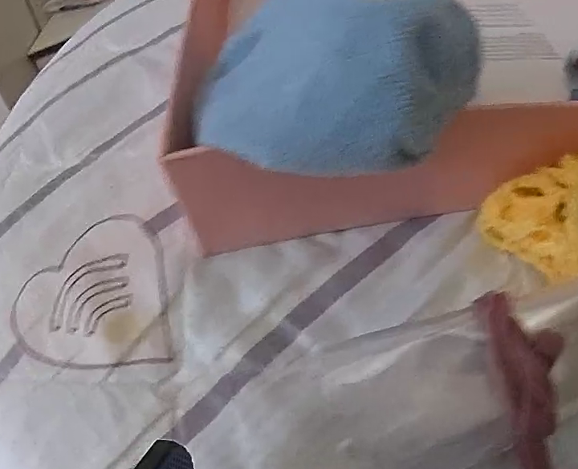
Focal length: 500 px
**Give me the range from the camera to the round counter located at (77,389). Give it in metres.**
0.156 metres.

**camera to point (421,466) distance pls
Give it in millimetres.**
120 millimetres.

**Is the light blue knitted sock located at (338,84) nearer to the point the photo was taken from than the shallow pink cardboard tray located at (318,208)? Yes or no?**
Yes.

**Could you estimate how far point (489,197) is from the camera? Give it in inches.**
6.6 inches.

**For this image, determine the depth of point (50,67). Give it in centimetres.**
29.3 centimetres.

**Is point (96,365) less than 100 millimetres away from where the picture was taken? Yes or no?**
No.

